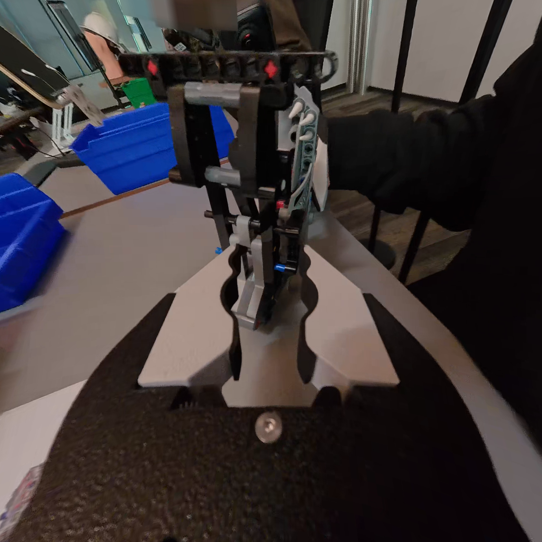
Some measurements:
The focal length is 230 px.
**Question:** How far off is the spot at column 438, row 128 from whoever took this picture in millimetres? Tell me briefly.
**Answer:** It's 275 mm away.

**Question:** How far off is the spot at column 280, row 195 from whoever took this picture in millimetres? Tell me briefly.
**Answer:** It's 123 mm away.

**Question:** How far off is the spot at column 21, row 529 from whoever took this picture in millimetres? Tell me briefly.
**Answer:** It's 40 mm away.

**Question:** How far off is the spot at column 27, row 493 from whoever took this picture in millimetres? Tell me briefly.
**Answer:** It's 162 mm away.

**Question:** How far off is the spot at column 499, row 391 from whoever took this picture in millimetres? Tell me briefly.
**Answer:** It's 151 mm away.

